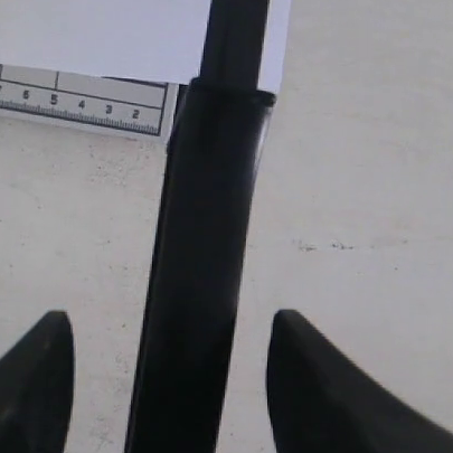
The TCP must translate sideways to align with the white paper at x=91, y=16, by 0.029 m left.
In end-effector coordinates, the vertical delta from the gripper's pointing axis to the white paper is 0.065 m up.
